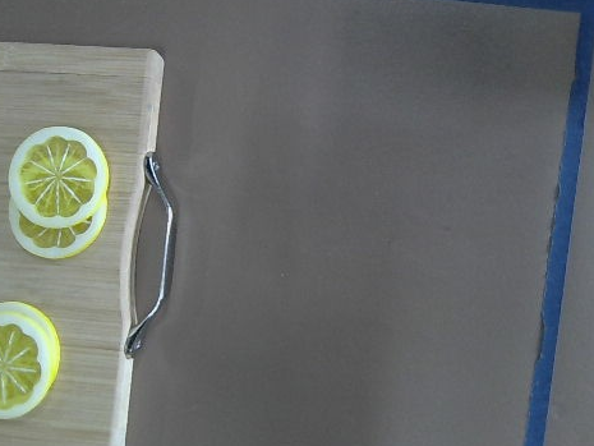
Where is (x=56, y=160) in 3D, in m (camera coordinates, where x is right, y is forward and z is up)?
(-0.137, 0.339, 0.036)

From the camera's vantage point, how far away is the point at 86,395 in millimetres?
332

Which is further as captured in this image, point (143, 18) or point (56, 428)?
point (143, 18)

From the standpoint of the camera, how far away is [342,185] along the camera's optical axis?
341 mm

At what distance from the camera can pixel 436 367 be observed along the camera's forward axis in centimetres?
32.7

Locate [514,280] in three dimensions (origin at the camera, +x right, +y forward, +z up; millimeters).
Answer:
(121, 326, -32)

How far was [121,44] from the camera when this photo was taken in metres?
0.364

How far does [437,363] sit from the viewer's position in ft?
1.074

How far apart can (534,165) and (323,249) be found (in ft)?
0.419

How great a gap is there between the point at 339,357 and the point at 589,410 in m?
0.138

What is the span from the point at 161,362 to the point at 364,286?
12.5 centimetres

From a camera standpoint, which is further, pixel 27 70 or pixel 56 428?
pixel 27 70

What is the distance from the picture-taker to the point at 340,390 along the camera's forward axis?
33.3cm

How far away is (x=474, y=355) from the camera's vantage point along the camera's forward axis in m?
0.325

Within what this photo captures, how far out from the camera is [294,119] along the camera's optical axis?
1.138ft

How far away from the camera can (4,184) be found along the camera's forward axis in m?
0.348

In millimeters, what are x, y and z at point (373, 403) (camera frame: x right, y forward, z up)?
(43, 330, -101)

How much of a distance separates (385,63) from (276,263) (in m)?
0.133

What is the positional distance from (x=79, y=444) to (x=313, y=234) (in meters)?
0.173

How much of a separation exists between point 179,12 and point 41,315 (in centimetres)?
19.5
